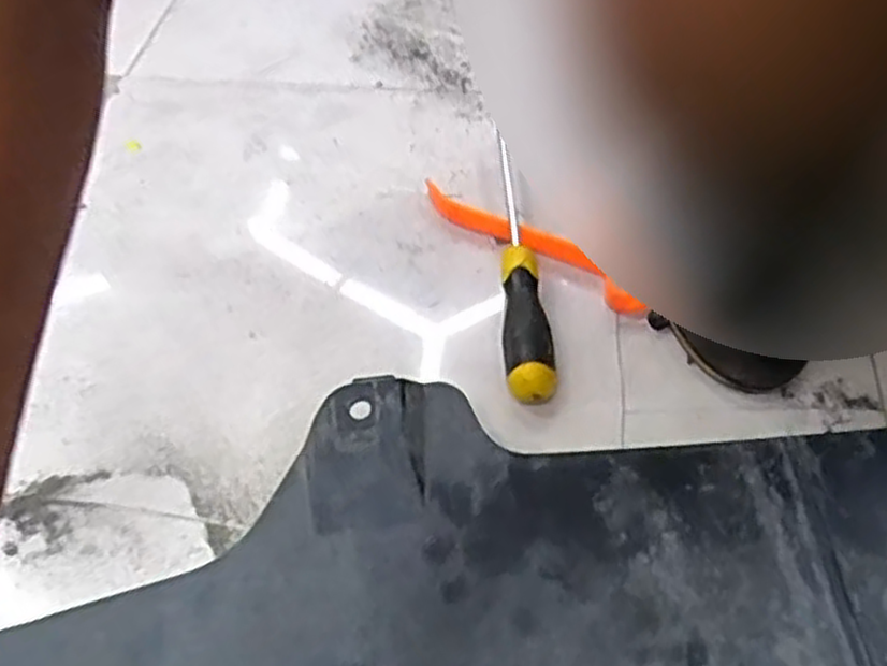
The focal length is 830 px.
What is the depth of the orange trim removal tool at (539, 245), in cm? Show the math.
Edges: (426, 186), (645, 305)
Physical size across the line of sight ≈ 17.9 cm
Size in the image = √((645 − 426)² + (305 − 186)²) = 249 px
Depth = focal length × physical size / size in the image = 830 × 17.9 / 249 = 59.7 cm
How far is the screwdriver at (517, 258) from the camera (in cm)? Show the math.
Edges: (497, 129), (528, 404)
Physical size across the line of sight ≈ 19.1 cm
Size in the image = √((528 − 497)² + (404 − 129)²) = 277 px
Depth = focal length × physical size / size in the image = 830 × 19.1 / 277 = 57.2 cm
